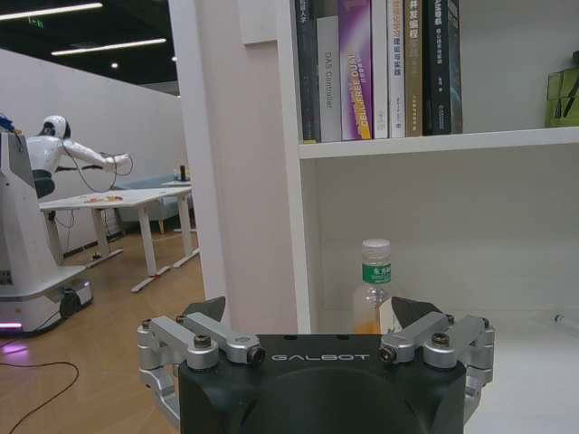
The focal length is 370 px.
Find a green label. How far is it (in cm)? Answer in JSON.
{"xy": [373, 273], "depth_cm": 50.5}
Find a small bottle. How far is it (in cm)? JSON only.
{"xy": [371, 296], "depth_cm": 51.0}
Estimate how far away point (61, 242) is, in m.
3.76
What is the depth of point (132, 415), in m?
1.53
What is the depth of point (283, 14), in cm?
42.3
